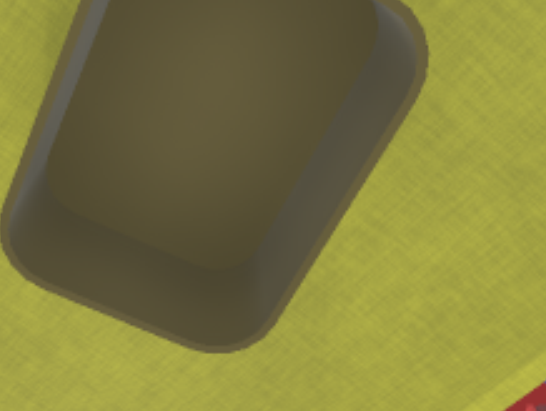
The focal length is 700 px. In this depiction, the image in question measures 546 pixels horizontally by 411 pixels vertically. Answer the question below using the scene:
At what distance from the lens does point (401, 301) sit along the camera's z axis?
24.8cm

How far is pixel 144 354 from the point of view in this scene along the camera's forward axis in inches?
9.88

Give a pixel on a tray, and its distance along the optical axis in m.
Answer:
(206,124), 0.214 m

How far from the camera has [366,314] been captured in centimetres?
25.0

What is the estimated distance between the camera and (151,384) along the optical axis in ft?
0.842

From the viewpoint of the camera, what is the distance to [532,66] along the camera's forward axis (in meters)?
0.217

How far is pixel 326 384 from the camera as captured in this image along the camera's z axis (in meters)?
0.261

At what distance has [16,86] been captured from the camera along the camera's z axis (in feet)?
0.680
